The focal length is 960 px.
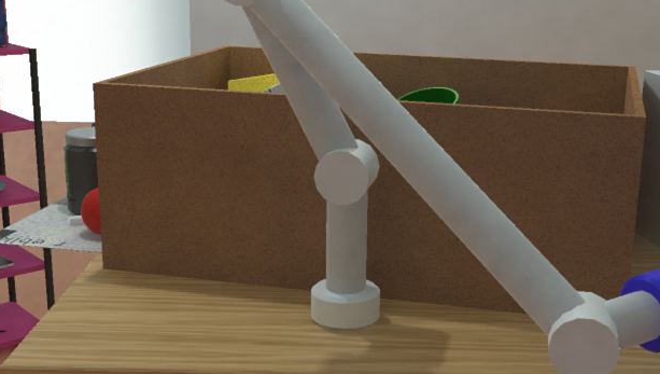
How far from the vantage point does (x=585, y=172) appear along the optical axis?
0.966 meters

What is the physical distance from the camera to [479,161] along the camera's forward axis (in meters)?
0.993

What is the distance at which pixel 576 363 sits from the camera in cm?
73.6

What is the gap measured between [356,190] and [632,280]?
27.8cm

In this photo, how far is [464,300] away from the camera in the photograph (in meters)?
1.035

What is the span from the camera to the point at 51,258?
2799mm

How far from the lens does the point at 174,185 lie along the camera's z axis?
1096mm

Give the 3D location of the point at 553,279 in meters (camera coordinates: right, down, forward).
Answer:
(0.179, 0.074, 0.762)

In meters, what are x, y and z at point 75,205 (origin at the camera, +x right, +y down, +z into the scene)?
(-0.350, 0.025, 1.347)

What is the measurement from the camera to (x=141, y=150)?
109.7cm

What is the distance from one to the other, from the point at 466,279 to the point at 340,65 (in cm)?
30.0

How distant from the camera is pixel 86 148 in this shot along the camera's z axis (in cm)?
132.5

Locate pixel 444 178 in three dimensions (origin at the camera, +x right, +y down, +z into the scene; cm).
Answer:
(9.6, -0.7, 80.7)

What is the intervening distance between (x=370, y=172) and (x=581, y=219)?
0.227 m

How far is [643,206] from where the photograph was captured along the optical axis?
1282 millimetres

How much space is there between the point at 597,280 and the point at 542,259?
0.798ft

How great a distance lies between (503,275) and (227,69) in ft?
2.555
